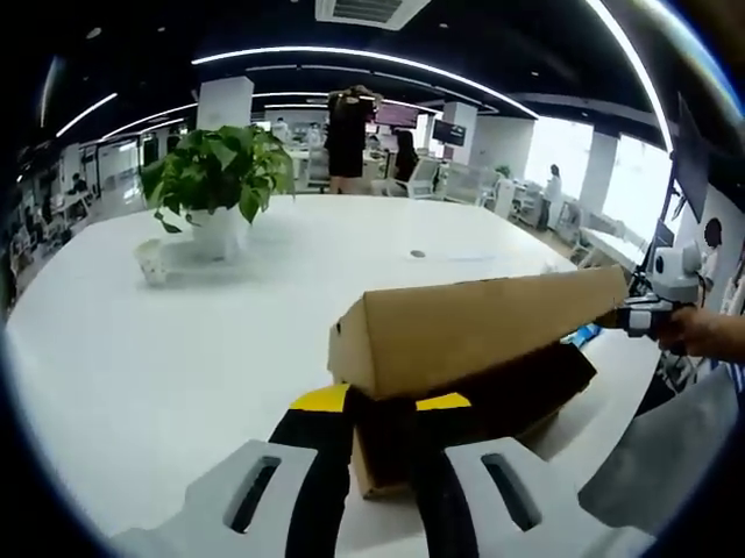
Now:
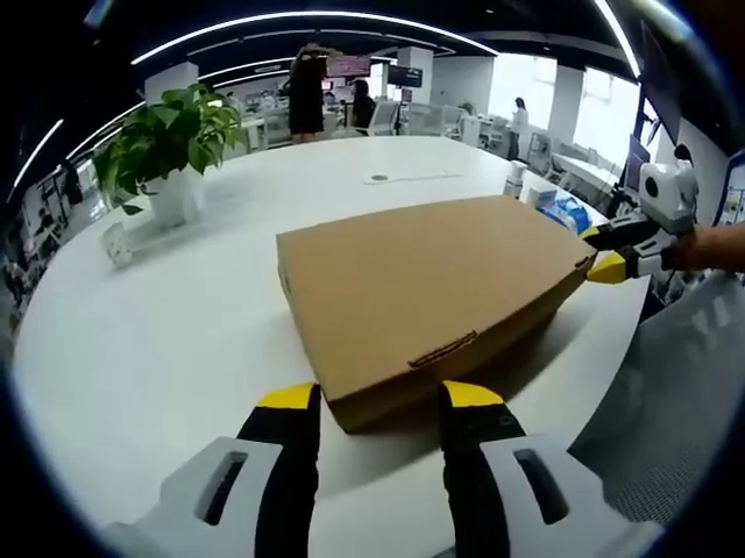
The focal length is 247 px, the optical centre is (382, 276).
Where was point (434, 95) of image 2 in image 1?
[474, 155]
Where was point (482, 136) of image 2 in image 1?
[515, 201]
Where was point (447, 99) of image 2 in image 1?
[486, 159]
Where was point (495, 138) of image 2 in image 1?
[527, 205]
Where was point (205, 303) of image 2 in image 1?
[242, 358]
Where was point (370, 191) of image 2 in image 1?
[408, 267]
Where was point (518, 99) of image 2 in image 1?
[553, 166]
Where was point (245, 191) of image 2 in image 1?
[286, 240]
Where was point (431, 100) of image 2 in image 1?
[470, 159]
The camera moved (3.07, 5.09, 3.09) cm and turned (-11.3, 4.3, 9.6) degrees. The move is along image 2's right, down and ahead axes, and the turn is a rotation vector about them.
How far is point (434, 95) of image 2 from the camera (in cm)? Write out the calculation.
Match in image 1: (474, 155)
Lens distortion: too large to triangulate
Estimated depth ≈ 528.8 cm
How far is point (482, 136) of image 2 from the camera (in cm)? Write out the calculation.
Match in image 1: (515, 201)
Lens distortion: too large to triangulate
Estimated depth ≈ 384.6 cm
